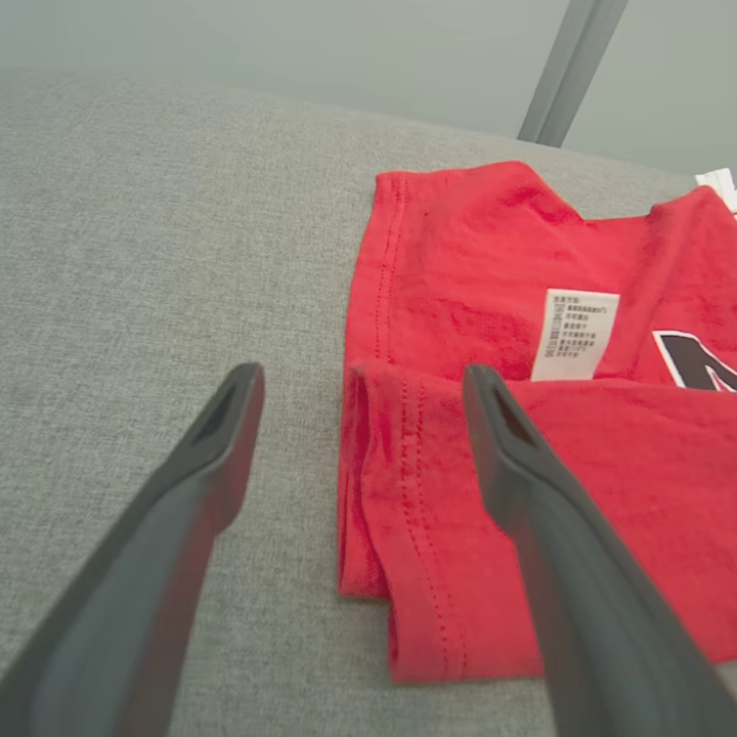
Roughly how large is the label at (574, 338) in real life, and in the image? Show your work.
True span ≈ 3.1 cm
Edges: (567, 379), (584, 291)
Apparent span = √((584 − 567)² + (379 − 291)²) = 90 px
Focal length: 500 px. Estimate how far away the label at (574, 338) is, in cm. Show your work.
Distance = focal length × true span ÷ apparent span = 500 × 3.1 ÷ 90 = 17.2 cm
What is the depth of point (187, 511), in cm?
7.2
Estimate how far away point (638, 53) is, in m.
0.657
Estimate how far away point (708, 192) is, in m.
0.262
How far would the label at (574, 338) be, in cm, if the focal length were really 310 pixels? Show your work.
Distance = focal length × true span ÷ apparent span = 310 × 3.1 ÷ 90 = 10.7 cm
